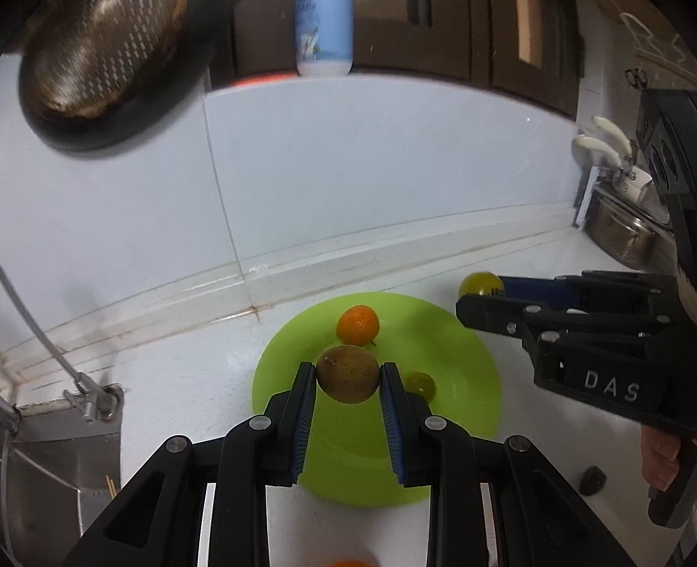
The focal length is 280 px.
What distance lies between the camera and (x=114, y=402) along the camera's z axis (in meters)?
0.22

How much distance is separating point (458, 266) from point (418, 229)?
0.08 m

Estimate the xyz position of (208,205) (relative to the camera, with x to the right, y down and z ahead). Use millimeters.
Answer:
(-138, -79, 249)

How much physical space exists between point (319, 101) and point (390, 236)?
0.19m

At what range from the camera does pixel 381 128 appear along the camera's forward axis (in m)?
0.27

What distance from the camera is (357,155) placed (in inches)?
11.01

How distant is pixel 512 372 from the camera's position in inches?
9.53

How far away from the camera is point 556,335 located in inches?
2.98

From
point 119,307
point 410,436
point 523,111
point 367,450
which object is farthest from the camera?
point 523,111

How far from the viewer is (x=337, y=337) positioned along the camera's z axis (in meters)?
0.28

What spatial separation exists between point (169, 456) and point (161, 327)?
29.4cm

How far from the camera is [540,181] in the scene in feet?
1.35

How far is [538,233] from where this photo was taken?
18.48 inches

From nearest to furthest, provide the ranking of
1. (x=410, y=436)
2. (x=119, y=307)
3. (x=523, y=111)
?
1. (x=410, y=436)
2. (x=119, y=307)
3. (x=523, y=111)

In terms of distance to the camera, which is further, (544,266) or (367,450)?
(544,266)

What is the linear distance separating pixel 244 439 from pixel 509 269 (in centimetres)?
41.9

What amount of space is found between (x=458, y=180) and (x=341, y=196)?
0.553 feet

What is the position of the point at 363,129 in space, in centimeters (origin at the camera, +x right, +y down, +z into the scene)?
(1.6, -16.1, 26.3)

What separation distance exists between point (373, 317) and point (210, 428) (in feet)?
0.61

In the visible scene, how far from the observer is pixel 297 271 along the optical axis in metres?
0.32

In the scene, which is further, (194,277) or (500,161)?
(500,161)

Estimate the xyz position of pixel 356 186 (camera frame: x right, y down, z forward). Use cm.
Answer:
(0.9, -10.8, 30.2)

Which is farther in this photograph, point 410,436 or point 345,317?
point 345,317
